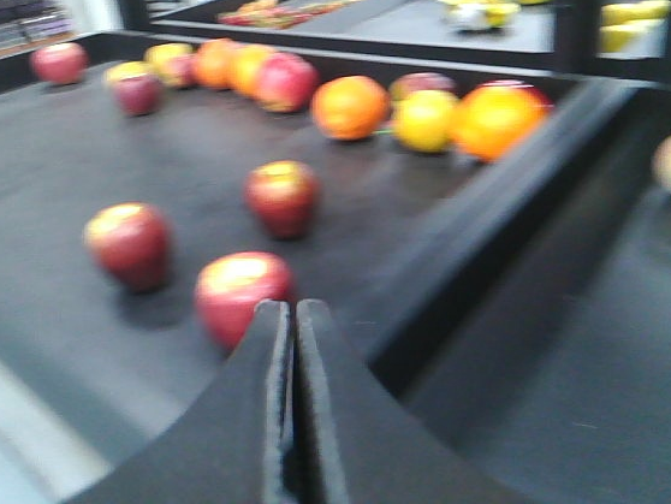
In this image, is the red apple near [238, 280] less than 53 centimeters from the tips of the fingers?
yep
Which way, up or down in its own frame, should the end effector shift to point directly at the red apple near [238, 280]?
down
